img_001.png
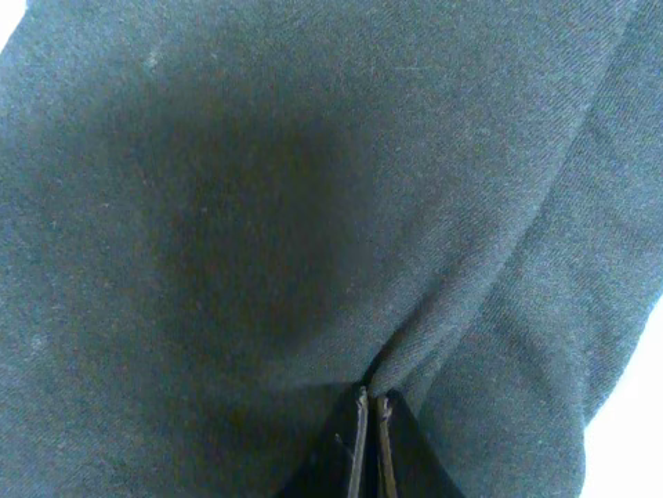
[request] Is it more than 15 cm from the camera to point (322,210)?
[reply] no
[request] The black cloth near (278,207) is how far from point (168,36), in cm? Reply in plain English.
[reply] They're about 4.3 cm apart.
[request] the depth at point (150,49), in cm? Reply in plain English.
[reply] Depth: 9.9 cm.
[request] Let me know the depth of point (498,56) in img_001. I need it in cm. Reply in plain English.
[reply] Roughly 8.8 cm.
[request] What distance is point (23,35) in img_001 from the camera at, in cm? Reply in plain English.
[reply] Depth: 10.3 cm.
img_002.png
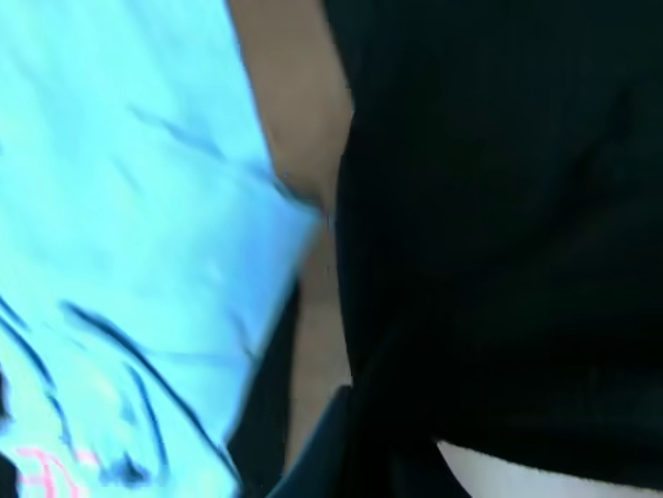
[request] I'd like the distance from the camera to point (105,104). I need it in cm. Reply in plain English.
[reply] 30.5 cm, roughly.
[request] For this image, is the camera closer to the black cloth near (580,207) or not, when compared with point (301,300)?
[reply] yes
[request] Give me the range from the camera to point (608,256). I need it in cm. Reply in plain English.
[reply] 24.8 cm.
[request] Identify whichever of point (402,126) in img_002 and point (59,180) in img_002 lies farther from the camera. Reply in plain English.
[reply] My answer is point (59,180) in img_002.
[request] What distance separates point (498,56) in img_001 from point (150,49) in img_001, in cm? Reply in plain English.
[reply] The distance is about 7.3 cm.
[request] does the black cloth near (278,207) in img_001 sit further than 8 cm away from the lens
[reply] yes
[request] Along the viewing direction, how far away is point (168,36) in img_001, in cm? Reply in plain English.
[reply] Estimated at 9.8 cm.
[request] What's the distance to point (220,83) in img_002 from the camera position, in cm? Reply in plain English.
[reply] Close to 28.8 cm.
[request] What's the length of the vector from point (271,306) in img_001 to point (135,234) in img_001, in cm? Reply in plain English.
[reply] approx 3.5 cm
